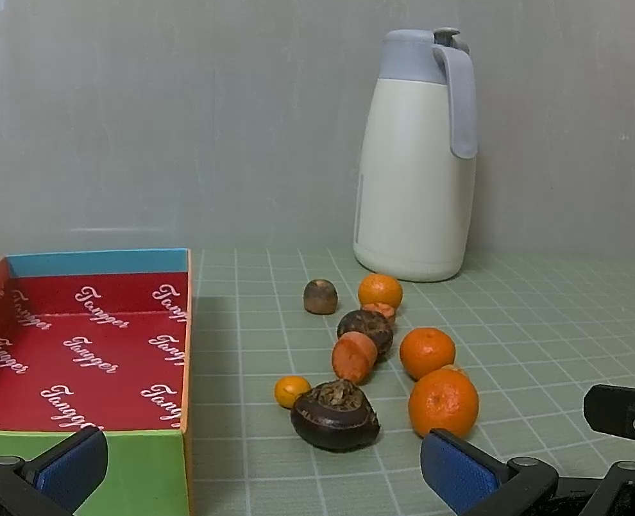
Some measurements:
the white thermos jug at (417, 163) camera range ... 475mm
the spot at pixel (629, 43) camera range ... 593mm
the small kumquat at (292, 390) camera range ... 285mm
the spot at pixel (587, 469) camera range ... 243mm
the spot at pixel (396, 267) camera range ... 512mm
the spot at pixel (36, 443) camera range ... 160mm
